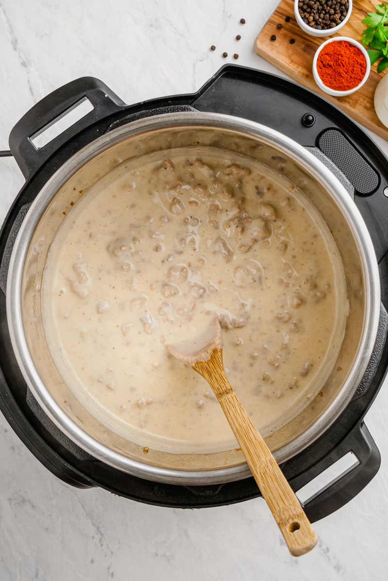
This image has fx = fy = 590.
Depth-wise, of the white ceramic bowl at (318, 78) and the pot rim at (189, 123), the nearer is the pot rim.
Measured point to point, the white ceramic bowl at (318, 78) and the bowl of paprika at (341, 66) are 2.0 centimetres apart.
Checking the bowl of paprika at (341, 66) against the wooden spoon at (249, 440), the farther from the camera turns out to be the bowl of paprika.
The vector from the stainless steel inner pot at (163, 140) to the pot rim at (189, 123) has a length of 3.9 centimetres.
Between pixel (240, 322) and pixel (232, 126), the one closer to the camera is pixel (232, 126).
